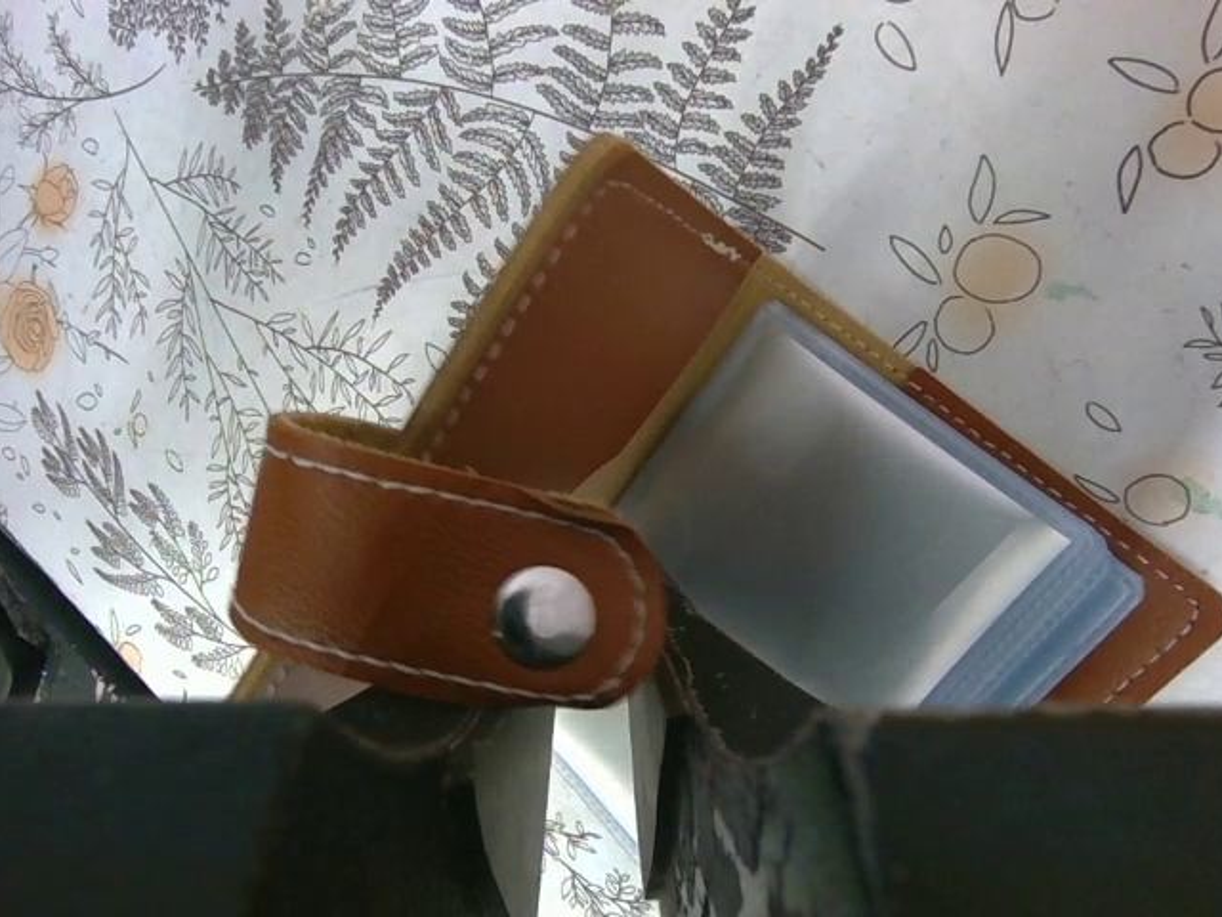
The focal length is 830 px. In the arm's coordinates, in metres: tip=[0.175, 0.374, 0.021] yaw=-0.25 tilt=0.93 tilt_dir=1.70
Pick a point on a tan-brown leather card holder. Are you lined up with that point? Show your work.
Tan-brown leather card holder: at (405, 514)
Going straight down, the gripper lands at: (591, 569)
Gap right in the picture ≈ 0.016 m (measured in the arm's xy plane; from this camera angle, the point appears left of the landing spot)
Gap up in the picture ≈ 0.017 m
Picture right, in the arm's axes = (cos(yaw), sin(yaw)) = (cos(-0.25), sin(-0.25)) = (0.969, -0.247)
Picture up, in the arm's axes = (-sin(yaw), cos(yaw)) = (0.247, 0.969)
Move = gap right · picture right + gap up · picture up = 0.016 · (0.969, -0.247) + 0.017 · (0.247, 0.969) = (0.020, 0.013) m
Target = tip + move = (0.175, 0.374) + (0.020, 0.013) = (0.195, 0.387) m
Distance to move = √(0.020² + 0.013²) = 0.024 m
Lined up (within 0.02 m)? 0.024 ≥ 0.02, so no
